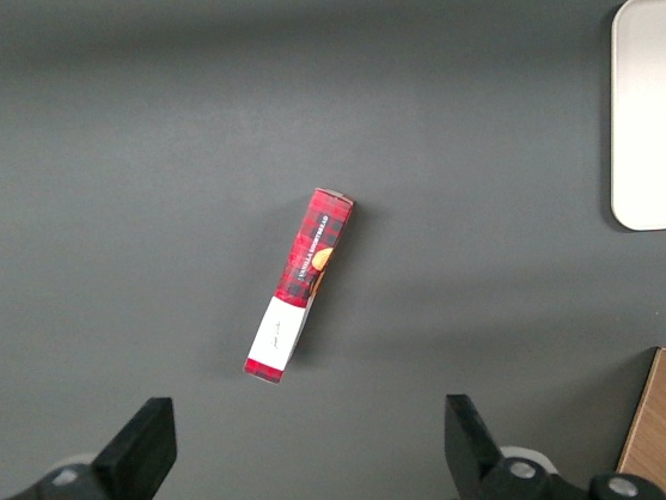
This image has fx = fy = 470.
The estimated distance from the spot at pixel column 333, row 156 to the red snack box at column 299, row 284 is 0.16 m.
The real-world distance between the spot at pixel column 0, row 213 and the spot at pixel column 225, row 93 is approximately 0.32 m.
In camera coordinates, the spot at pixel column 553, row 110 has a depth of 0.53 m.
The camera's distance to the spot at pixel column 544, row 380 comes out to 0.57 m.
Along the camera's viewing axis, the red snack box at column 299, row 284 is 0.49 m out.
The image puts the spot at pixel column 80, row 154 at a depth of 0.56 m.
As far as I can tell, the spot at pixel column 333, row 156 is 0.55 m from the camera.
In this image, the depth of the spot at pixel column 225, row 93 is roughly 0.55 m.
